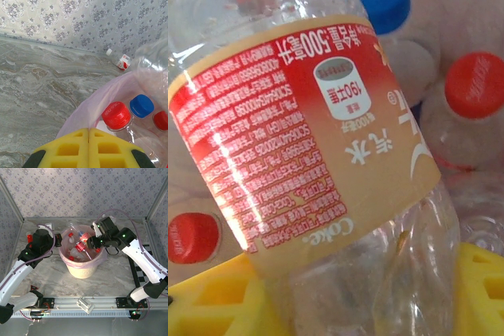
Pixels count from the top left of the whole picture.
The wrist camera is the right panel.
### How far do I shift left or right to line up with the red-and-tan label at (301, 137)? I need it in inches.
left: 0.5

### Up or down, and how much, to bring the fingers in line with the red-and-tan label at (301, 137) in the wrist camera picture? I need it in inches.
up: 1.9

